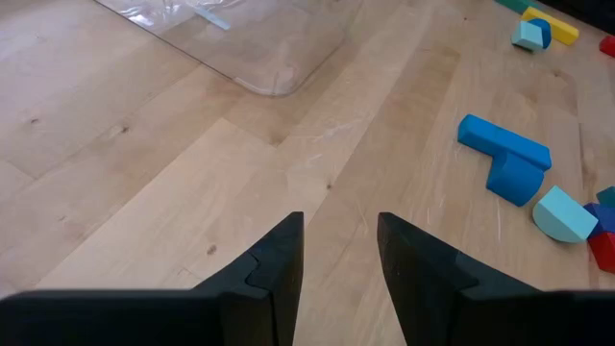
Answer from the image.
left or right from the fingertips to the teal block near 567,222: right
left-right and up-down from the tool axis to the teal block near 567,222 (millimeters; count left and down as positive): -170, 49
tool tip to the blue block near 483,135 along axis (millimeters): 156
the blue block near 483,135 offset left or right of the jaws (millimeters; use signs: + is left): -133
